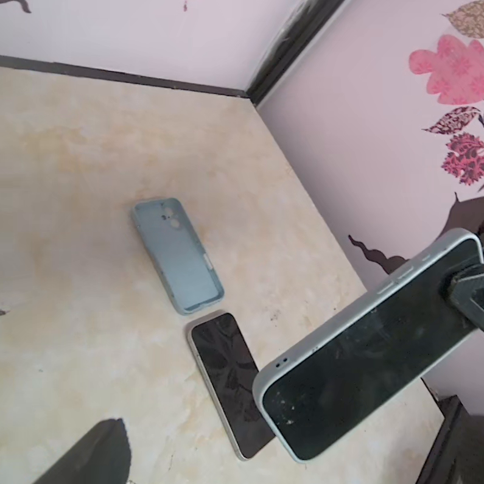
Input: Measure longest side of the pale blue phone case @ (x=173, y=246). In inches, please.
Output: 6.0 in
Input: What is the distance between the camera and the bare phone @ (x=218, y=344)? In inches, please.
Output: 19.2 in
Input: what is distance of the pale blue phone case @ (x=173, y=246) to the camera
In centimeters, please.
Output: 53.2 cm
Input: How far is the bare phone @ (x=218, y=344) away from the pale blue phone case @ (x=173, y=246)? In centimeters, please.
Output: 13.3 cm
